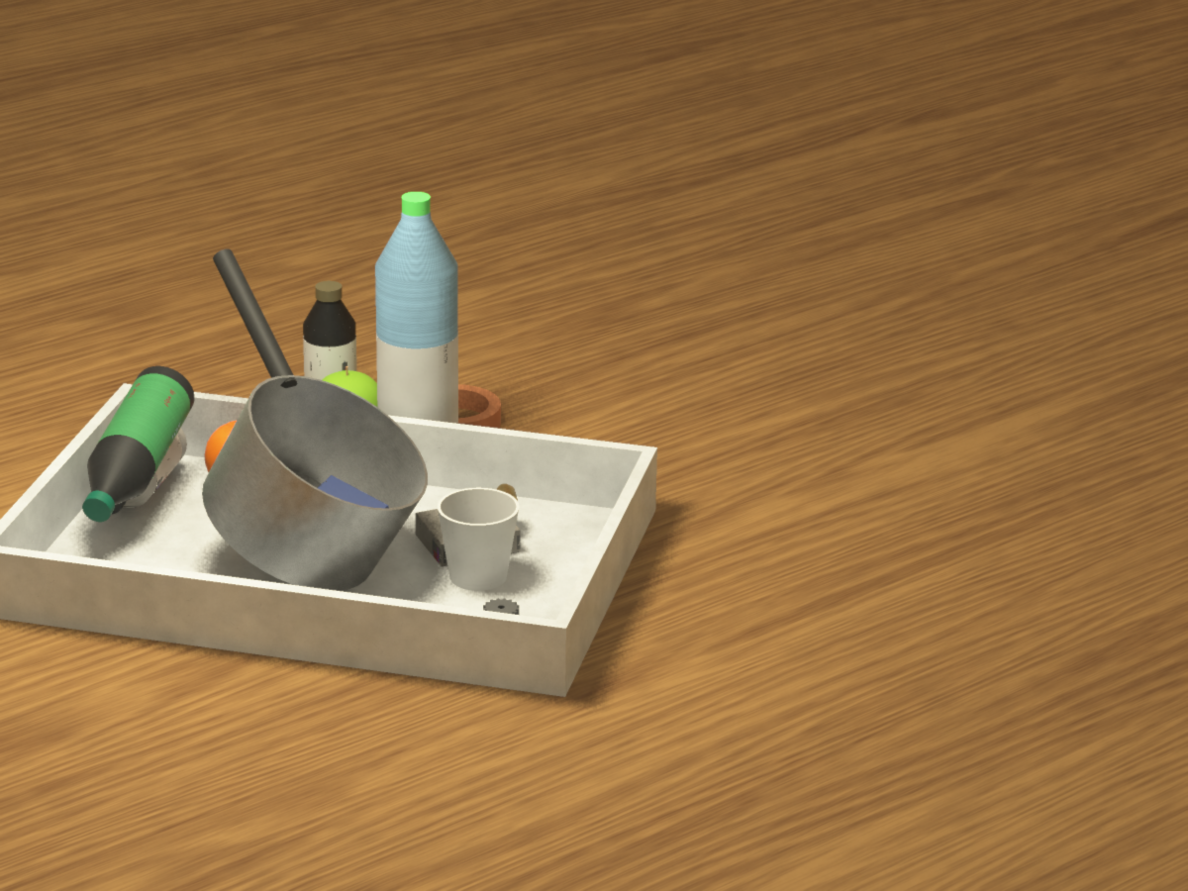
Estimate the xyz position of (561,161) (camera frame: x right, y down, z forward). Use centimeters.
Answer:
(-4.4, -39.1, 416.3)

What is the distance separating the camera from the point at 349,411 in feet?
10.23

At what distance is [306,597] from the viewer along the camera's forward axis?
2901 millimetres

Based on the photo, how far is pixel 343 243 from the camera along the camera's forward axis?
3888 millimetres

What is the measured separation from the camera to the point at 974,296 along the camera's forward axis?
3765 mm

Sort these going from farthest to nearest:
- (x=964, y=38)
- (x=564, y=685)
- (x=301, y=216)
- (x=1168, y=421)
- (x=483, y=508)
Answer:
(x=964, y=38) → (x=301, y=216) → (x=1168, y=421) → (x=483, y=508) → (x=564, y=685)

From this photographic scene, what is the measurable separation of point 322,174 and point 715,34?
0.84 meters

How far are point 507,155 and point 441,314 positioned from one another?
3.291 ft

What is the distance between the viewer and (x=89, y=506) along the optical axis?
10.028ft

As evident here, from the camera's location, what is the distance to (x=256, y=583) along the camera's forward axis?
2916mm

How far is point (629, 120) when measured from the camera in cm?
431.7

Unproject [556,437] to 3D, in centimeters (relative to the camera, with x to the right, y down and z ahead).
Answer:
(-4.0, -0.9, 321.6)

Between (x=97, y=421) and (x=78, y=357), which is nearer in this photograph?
(x=97, y=421)

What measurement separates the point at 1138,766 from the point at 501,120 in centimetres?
181.6

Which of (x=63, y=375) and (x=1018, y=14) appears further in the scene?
(x=1018, y=14)

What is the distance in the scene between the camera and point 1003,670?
9.641 ft

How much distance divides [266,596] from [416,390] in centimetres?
40.8

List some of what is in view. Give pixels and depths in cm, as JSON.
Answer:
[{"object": "bottle", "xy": [137, 440], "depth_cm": 310.5}, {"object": "cup", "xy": [478, 536], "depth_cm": 302.0}]
